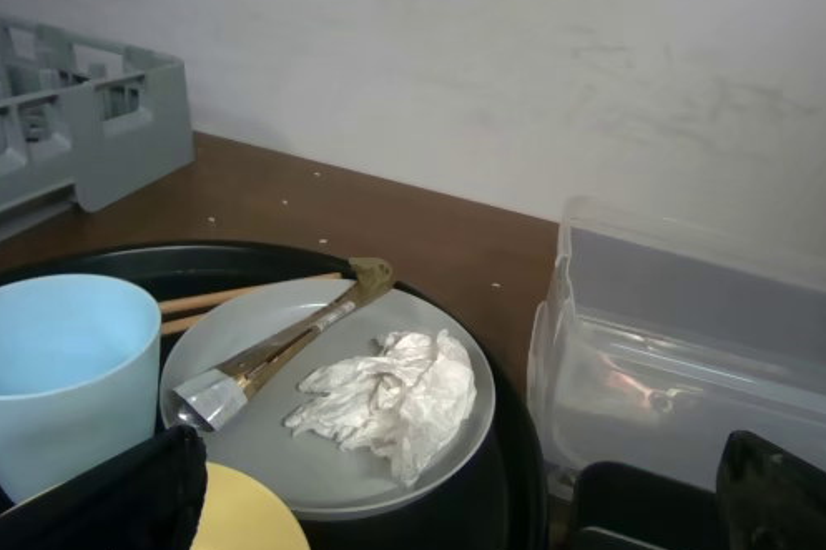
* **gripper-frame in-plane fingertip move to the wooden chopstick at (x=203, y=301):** 0.17 m left, 0.11 m down
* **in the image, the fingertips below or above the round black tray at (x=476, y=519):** above
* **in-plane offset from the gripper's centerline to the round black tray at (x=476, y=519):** 0.01 m right, 0.16 m down
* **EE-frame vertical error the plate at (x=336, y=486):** 0.15 m down
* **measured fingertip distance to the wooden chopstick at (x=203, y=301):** 0.32 m
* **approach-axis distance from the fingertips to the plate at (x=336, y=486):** 0.13 m
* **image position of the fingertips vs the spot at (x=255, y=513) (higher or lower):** higher
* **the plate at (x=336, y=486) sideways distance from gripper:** 0.06 m left
